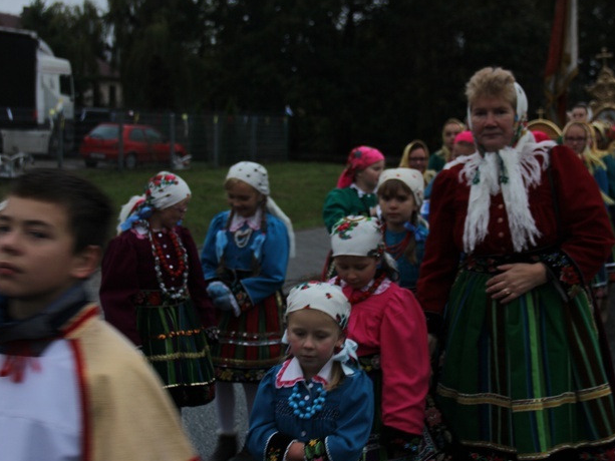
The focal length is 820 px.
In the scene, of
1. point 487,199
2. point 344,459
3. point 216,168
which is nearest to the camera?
point 344,459

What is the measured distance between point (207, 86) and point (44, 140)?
816 inches

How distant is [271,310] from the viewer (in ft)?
15.4

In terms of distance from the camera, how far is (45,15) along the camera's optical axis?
156 feet

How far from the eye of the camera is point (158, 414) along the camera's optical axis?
74.0 inches

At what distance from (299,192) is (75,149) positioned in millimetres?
5377

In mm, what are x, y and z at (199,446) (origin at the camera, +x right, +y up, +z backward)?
(-633, -1262, -4820)

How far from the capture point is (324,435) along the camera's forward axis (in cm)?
301

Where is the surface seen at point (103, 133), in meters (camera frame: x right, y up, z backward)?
(-4.79, 2.28, -19.43)

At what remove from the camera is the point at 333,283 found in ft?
12.7

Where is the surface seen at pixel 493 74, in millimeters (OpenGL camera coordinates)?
(786, 661, -3484)

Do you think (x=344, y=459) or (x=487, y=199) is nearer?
(x=344, y=459)

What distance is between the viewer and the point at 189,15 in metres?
36.9

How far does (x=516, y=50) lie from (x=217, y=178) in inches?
805

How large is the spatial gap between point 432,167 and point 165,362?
6.21 metres

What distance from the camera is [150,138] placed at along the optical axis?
20.7 m

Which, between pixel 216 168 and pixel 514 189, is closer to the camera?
pixel 514 189

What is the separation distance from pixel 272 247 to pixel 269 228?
0.37 ft

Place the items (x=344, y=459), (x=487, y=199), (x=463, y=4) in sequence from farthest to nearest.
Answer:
1. (x=463, y=4)
2. (x=487, y=199)
3. (x=344, y=459)

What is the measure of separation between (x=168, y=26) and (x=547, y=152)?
114 ft

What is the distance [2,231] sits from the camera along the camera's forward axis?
188cm

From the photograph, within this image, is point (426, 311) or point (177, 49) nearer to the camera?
point (426, 311)

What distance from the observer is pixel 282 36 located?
34.8m
